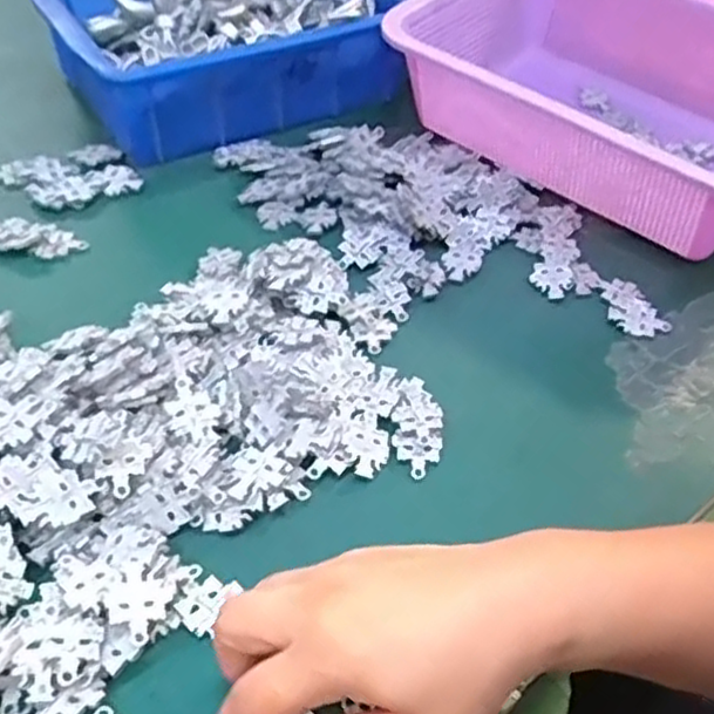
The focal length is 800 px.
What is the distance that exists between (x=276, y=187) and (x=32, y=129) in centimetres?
19.2

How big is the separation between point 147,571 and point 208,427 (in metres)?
0.08

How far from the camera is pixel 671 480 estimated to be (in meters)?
0.41

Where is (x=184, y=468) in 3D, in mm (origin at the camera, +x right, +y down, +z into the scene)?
(-81, 53, 384)

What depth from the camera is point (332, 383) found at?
0.43 m

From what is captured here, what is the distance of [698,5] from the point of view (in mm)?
628

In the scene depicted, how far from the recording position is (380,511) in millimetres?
396

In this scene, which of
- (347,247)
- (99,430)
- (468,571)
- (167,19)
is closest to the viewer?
(468,571)

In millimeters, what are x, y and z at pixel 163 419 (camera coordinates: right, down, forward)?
(-95, 31, 402)

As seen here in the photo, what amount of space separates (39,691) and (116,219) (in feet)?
1.04

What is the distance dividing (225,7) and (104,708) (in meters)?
0.46

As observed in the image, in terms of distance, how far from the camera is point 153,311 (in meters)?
0.46

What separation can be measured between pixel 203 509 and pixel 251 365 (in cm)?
9.0

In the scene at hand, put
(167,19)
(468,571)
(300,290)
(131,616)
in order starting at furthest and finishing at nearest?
(167,19) → (300,290) → (131,616) → (468,571)

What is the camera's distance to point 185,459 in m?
0.39

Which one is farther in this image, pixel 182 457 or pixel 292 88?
pixel 292 88

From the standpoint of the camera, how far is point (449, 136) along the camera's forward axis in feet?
2.01

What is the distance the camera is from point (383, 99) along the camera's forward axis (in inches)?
25.52

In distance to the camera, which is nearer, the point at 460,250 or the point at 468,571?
the point at 468,571

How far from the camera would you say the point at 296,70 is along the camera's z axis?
58.6 cm

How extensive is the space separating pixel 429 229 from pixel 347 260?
0.06m

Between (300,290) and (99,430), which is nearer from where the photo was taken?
(99,430)

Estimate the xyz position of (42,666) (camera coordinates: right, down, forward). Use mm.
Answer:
(-123, 122, 317)
